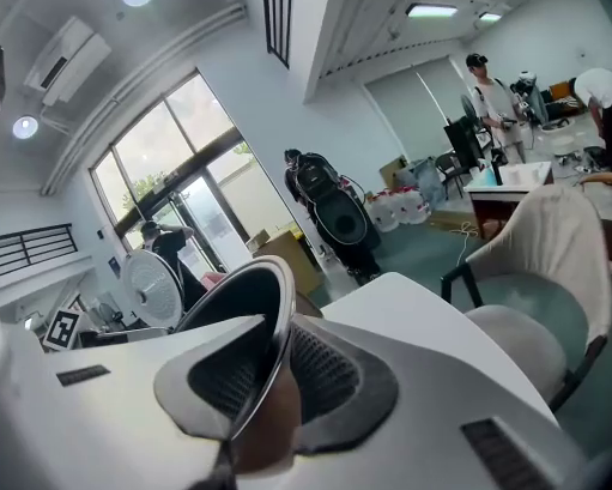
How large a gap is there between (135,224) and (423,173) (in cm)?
534.4

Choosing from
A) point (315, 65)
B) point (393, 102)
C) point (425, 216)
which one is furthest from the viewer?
point (393, 102)

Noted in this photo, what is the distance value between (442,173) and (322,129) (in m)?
2.198

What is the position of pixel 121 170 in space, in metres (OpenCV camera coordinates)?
(-3.777, -1.485, 2.387)

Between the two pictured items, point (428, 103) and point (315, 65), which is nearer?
point (315, 65)

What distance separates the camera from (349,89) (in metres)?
2.523

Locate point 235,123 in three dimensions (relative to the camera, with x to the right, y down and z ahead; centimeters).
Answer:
(-112.7, -200.9, 245.4)

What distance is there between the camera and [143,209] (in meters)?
2.616

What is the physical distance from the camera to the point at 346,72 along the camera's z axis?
94.37 inches

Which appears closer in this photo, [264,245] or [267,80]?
[264,245]

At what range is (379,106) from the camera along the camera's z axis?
2667mm

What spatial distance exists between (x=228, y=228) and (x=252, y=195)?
29.10 inches

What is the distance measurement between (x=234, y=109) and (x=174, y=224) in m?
2.387

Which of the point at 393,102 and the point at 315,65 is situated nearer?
the point at 315,65

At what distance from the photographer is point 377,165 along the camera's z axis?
9.486 ft

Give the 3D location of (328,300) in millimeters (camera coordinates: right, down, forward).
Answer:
(244, 576, 1881)

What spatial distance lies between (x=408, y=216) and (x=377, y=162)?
1179 millimetres

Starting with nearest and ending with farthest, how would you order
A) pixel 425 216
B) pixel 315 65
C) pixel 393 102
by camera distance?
pixel 315 65 < pixel 425 216 < pixel 393 102

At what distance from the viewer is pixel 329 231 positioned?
56.06 inches

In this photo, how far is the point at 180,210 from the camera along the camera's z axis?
2.820 meters

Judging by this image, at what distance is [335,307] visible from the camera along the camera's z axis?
1.822ft

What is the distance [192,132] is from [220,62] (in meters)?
1.446

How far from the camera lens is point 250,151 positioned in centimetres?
280.2
